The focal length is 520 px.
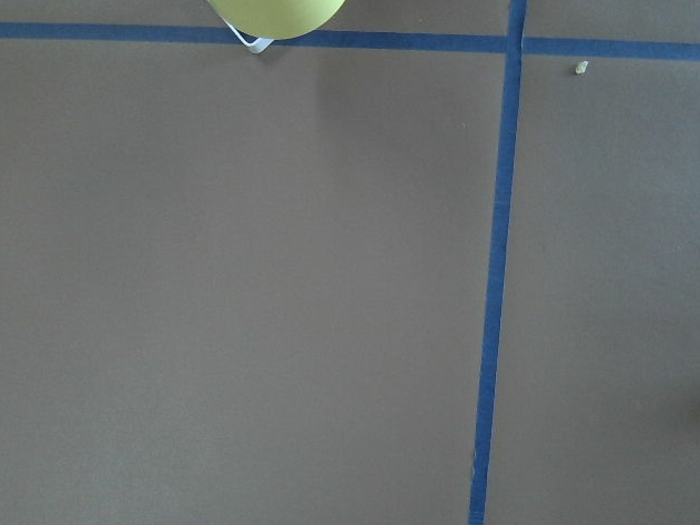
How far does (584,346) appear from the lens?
1.038 feet

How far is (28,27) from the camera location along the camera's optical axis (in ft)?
1.064

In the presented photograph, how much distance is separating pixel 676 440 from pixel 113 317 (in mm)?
364

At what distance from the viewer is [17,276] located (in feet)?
1.109

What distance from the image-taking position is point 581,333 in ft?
1.036

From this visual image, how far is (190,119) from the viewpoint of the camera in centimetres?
32.2

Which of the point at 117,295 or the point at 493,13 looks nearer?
the point at 493,13

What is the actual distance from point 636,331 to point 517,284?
0.252 feet

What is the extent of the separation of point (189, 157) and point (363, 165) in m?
0.109

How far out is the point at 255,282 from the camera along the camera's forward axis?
12.89 inches

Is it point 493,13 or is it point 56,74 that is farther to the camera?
point 56,74

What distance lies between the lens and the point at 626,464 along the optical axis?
0.320m

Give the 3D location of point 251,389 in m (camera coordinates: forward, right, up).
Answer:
(0.333, -0.064, -0.082)

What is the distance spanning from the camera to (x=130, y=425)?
34.1cm

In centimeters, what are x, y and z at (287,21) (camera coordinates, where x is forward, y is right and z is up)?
(22.7, -2.7, 10.6)

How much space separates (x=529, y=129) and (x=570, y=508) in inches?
9.38

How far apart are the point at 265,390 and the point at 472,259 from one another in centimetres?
15.5

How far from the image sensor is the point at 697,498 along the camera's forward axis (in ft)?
1.046

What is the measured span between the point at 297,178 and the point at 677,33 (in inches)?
9.34

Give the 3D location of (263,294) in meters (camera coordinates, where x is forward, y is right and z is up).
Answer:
(0.328, -0.055, -0.020)
